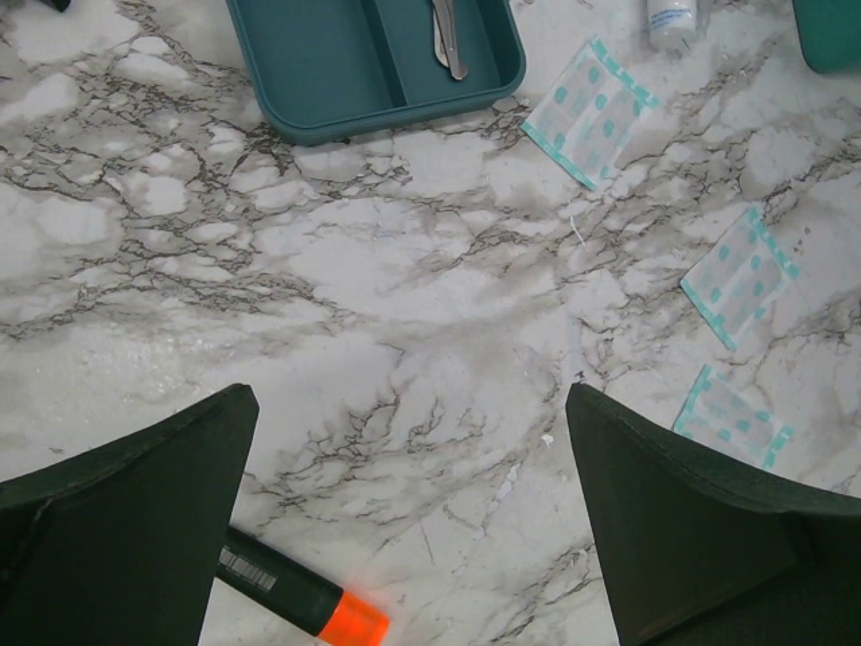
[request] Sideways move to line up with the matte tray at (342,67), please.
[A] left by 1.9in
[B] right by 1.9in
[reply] A
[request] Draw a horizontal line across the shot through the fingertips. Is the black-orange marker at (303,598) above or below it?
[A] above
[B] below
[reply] B
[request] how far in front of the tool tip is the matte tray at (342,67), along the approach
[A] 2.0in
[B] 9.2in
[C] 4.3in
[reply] B
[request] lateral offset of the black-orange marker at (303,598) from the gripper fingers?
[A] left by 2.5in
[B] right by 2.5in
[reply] A
